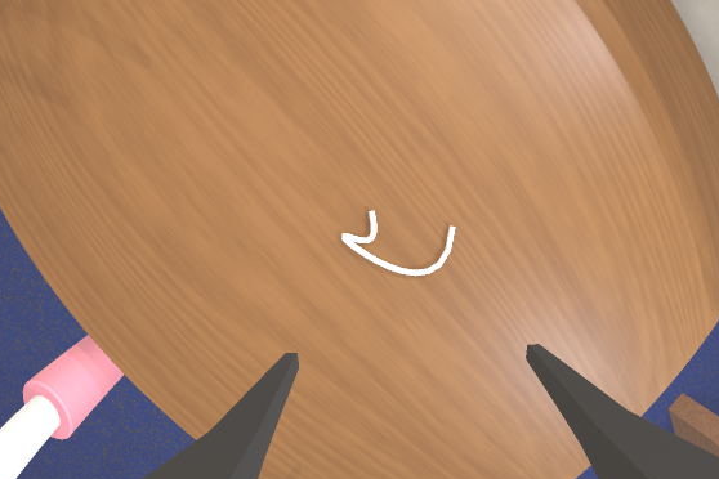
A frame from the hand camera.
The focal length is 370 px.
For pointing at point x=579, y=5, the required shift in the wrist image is up.
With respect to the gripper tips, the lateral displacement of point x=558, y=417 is 22 cm to the right.
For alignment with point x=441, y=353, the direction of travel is right.
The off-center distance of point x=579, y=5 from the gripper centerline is 22 cm to the right.
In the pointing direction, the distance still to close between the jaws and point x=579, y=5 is 25 cm.
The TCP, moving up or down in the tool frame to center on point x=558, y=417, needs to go 23 cm down.
